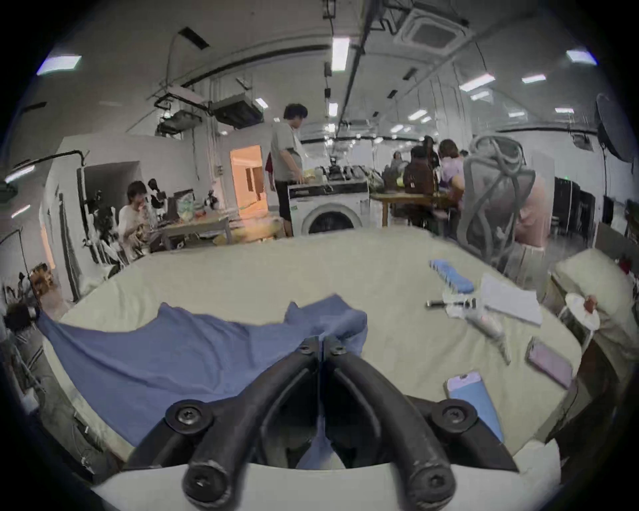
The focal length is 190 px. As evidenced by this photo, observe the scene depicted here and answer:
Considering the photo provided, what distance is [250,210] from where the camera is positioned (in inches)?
243.62

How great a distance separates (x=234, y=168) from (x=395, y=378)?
691.4 cm

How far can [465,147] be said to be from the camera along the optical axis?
4.191 meters

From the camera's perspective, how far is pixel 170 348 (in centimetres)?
30.9

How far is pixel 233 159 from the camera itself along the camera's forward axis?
5468 millimetres

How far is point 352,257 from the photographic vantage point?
729mm

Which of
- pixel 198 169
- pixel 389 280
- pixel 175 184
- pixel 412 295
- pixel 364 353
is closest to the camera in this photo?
pixel 364 353

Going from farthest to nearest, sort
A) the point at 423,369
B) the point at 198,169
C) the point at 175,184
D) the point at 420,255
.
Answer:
the point at 198,169 → the point at 175,184 → the point at 420,255 → the point at 423,369

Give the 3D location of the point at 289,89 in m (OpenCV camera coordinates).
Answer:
(-1.164, -6.418, 5.393)

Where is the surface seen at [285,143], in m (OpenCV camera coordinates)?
(-0.337, -1.109, 1.641)

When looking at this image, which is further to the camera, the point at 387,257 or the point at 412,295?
the point at 387,257

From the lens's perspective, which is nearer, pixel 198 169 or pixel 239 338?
pixel 239 338

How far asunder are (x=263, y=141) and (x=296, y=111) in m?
4.541

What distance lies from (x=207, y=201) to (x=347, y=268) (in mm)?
3659

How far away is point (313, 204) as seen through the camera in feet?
4.342

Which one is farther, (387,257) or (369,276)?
(387,257)

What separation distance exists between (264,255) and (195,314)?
0.470 meters

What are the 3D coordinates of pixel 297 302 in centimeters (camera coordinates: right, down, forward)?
(-5.8, 12.2, 48.7)

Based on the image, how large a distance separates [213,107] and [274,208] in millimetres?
3720

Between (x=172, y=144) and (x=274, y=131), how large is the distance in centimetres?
493.1

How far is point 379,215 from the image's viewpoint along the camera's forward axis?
4.475 ft

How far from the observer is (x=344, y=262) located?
0.694 meters

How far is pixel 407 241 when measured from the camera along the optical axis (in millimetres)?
840
